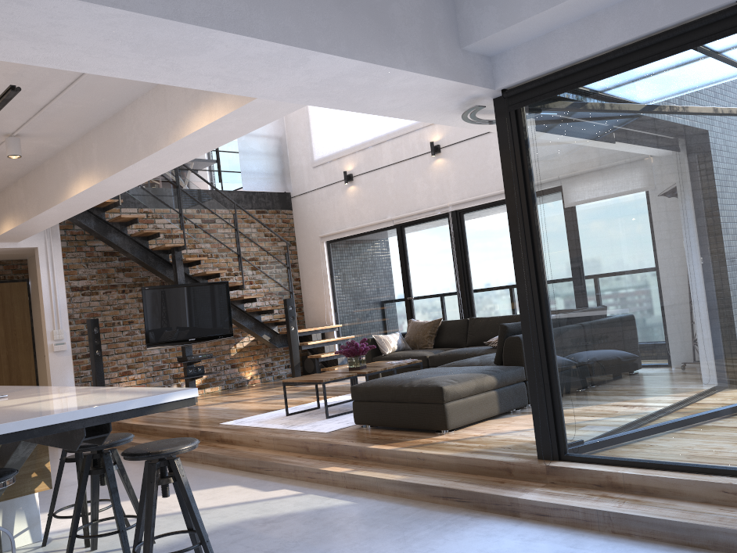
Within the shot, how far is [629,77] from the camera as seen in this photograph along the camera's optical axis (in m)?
3.39

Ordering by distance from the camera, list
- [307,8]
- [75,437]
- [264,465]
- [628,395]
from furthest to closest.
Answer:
[264,465] → [628,395] → [307,8] → [75,437]

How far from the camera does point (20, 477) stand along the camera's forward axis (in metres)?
4.12

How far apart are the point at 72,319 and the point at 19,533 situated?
16.6 ft

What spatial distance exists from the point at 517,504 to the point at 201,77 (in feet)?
8.44

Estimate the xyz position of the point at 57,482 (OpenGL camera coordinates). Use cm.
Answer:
(-182, -120, -408)

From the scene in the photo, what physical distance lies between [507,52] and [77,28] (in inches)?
86.1

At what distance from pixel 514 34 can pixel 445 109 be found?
67 cm

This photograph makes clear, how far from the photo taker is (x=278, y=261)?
32.1ft

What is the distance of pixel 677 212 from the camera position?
3258 millimetres

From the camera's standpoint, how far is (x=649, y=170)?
11.0 ft

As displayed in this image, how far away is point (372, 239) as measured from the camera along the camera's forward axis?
396 inches

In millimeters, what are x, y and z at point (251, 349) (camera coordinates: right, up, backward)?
(-1761, -1097, -10477)

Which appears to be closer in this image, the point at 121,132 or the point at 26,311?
the point at 121,132

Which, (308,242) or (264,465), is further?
(308,242)

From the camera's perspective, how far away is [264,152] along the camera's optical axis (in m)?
11.0

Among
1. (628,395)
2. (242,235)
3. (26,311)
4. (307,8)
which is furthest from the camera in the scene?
(26,311)

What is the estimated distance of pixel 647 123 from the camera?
3.34 metres

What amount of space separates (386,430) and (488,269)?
376 centimetres

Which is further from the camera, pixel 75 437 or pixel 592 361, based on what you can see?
pixel 592 361

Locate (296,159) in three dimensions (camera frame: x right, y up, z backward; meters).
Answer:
(-1.16, 1.88, -11.14)

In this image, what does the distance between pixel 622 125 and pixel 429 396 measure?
2.34 meters

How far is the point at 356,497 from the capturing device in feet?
14.0
